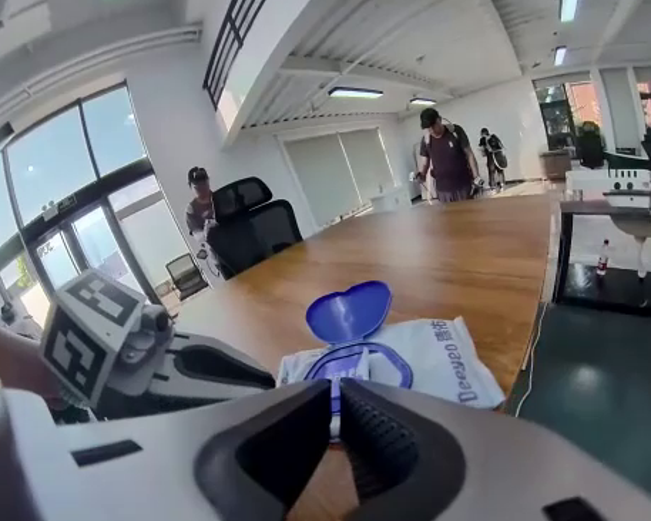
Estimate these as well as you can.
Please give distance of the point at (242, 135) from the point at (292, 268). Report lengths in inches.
It's about 159.3 inches.
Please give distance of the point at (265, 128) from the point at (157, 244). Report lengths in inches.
It's about 117.4 inches.
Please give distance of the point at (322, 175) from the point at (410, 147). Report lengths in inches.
It's about 110.5 inches.
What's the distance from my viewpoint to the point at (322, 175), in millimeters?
Approximately 4730 millimeters.
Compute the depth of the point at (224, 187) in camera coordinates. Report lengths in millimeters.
The camera is 1100 millimeters from the point at (224, 187).
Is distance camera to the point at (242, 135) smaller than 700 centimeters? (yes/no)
Yes.
